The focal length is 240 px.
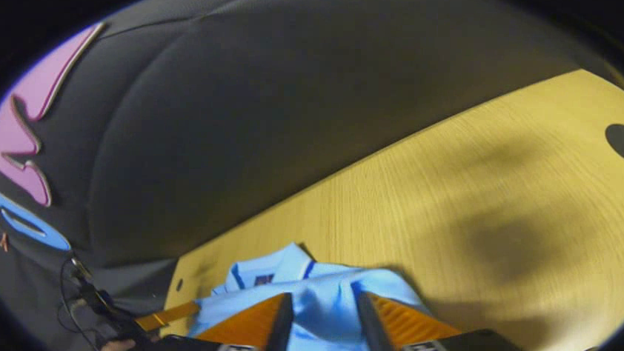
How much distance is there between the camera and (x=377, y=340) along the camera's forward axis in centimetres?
7.4

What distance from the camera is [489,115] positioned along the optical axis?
0.19 meters

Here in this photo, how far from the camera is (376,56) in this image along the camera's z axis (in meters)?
0.16

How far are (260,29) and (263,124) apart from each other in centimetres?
10.1

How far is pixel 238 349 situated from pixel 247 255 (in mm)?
284

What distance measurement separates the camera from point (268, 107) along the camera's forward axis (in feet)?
0.65

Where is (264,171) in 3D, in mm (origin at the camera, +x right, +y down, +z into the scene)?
(-56, -6, 272)

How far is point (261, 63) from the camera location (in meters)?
0.16

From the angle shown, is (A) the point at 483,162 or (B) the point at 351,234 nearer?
(A) the point at 483,162

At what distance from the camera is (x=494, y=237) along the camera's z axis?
4.91 inches

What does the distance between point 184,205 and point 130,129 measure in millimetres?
153

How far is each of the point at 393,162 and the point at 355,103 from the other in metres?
0.09

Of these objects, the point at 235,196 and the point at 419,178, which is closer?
the point at 419,178

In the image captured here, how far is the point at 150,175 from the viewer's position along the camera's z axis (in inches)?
9.19

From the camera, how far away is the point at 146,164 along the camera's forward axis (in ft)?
0.72

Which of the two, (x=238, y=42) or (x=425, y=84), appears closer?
(x=238, y=42)

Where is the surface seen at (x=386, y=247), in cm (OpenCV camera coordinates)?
(6.4, 6.9, 18.7)

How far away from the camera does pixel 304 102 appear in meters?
0.20

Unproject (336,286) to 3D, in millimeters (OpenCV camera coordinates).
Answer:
(19, 99, 166)

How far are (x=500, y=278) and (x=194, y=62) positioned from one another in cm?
27.7

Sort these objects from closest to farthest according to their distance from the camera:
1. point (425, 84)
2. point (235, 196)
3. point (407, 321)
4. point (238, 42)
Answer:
point (407, 321)
point (238, 42)
point (425, 84)
point (235, 196)

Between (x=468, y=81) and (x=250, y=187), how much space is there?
0.934 feet

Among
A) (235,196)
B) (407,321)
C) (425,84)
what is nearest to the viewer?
(407,321)
